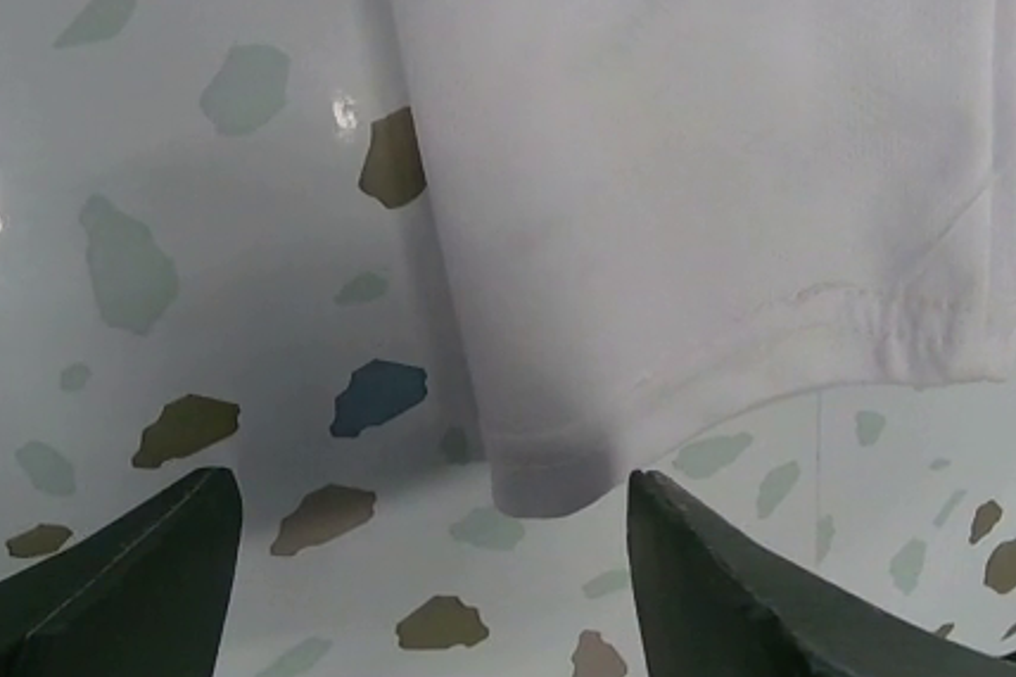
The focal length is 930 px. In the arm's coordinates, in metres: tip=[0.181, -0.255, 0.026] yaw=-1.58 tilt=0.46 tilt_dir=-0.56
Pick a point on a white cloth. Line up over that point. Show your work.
White cloth: at (715, 5)
Going straight down, the gripper lands at: (407, 429)
Gap right in the picture: about 0.050 m
Gap up in the picture: about 0.070 m
Picture right, in the arm's axes = (cos(yaw), sin(yaw)) = (cos(-1.58), sin(-1.58)) = (-0.009, -1.000)
Picture up, in the arm's axes = (-sin(yaw), cos(yaw)) = (1.000, -0.009)
Move = gap right * picture right + gap up * picture up = 0.050 * (-0.009, -1.000) + 0.070 * (1.000, -0.009) = (0.070, -0.051) m
New position = tip + move = (0.181, -0.255) + (0.070, -0.051) = (0.251, -0.306) m
Length of the move = sqrt(0.070^2 + (-0.051)^2) = 0.087 m
Lined up before moving (within 0.02 m)? 0.087 >= 0.02, so no
